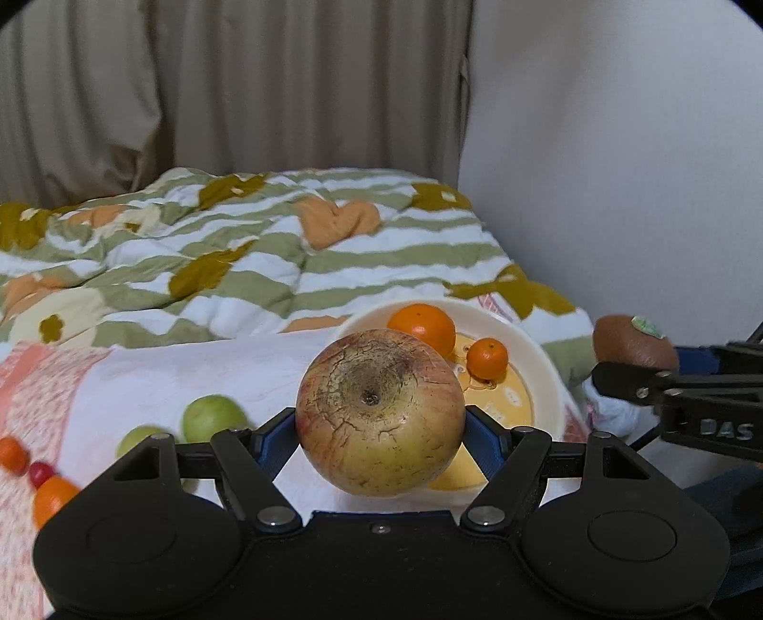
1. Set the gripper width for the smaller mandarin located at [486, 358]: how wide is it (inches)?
1.5 in wide.
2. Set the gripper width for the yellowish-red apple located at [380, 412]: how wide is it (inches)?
2.5 in wide.
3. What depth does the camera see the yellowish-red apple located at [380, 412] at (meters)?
Roughly 0.121 m.
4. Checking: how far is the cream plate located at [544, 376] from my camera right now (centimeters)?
Depth: 28.9 cm.
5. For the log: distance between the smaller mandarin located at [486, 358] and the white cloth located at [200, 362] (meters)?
0.262 m
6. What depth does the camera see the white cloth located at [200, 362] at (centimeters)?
It's roughly 30.8 cm from the lens.
